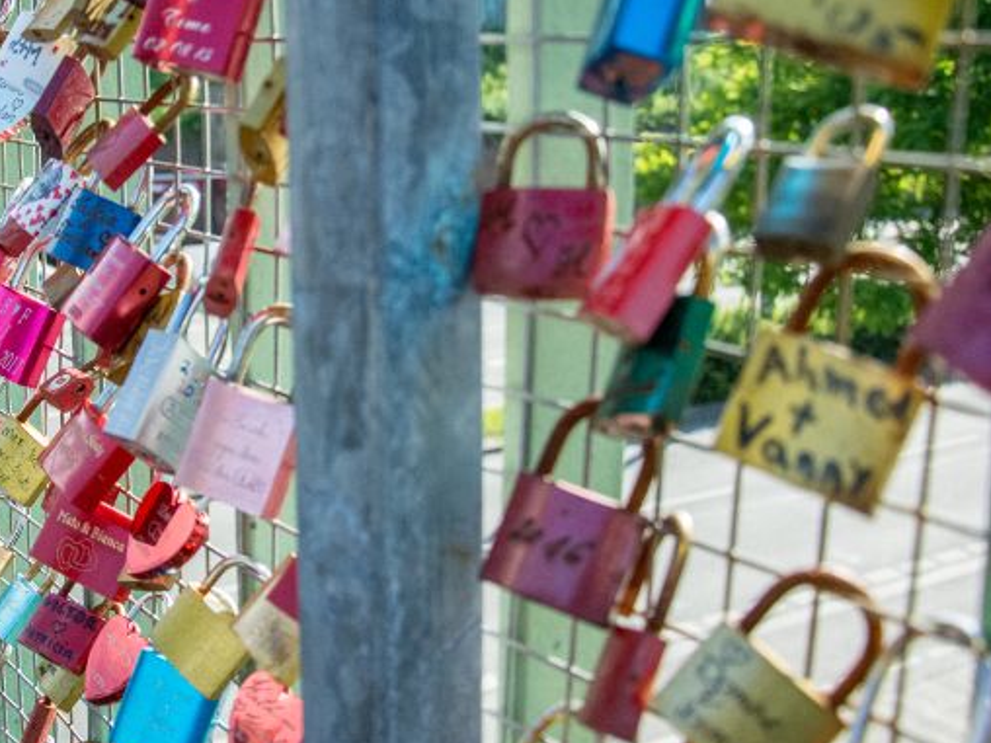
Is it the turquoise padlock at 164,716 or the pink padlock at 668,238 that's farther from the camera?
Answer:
The turquoise padlock is the more distant one.
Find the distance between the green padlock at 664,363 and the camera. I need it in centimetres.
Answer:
Looks like 39.2 centimetres.
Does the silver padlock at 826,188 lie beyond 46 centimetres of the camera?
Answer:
no
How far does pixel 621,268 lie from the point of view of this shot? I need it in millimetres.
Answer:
Its depth is about 385 millimetres.
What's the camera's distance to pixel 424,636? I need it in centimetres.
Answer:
Maybe 42.1 centimetres.
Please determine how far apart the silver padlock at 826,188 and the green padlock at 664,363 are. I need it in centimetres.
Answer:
Roughly 5.6 centimetres in a straight line.
